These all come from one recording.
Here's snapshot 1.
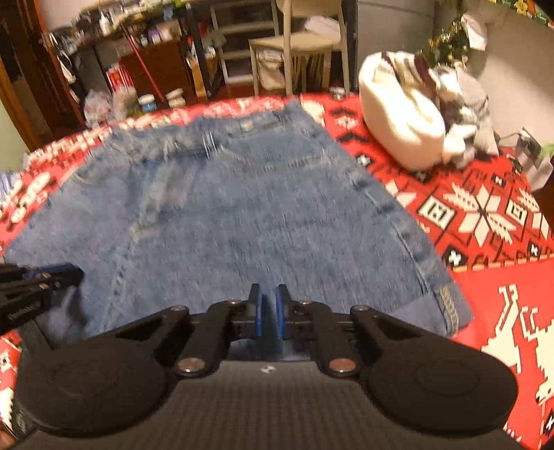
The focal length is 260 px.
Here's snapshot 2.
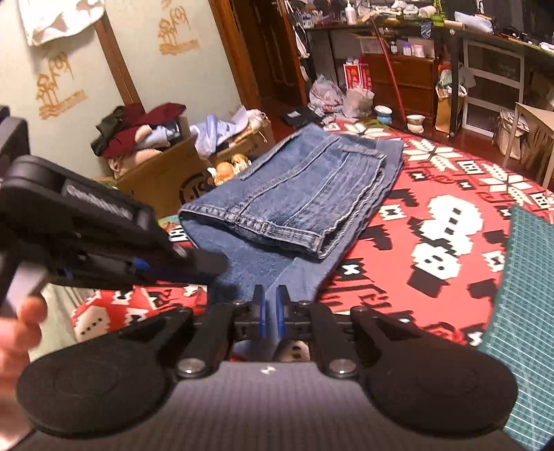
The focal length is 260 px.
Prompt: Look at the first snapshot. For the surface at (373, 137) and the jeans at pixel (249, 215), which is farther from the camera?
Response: The surface at (373, 137), by depth.

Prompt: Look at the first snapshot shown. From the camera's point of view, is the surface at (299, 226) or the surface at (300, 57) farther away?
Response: The surface at (300, 57) is the more distant one.

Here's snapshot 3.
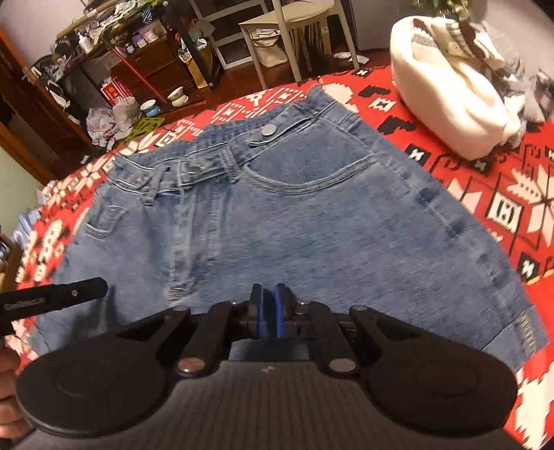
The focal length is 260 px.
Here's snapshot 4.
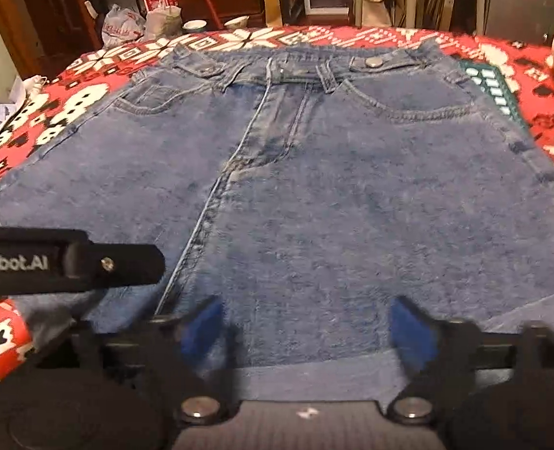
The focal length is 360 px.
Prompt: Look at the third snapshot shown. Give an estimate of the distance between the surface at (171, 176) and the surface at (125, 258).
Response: roughly 10.0 cm

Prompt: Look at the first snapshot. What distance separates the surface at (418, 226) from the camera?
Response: The camera is 19.1 cm from the surface at (418, 226).

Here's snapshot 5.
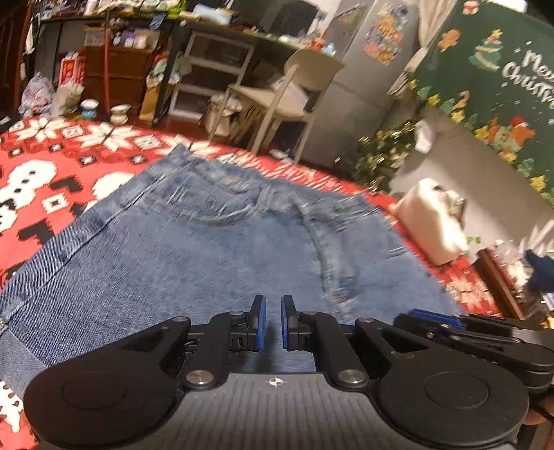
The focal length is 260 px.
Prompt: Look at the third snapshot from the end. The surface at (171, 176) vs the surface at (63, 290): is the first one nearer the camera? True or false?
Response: false

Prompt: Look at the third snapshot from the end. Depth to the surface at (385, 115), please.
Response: About 23.8 cm.

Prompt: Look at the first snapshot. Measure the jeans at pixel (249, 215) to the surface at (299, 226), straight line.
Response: Roughly 4.4 cm in a straight line.

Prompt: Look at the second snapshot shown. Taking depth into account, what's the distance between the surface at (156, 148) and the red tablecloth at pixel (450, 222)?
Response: About 114.6 cm.

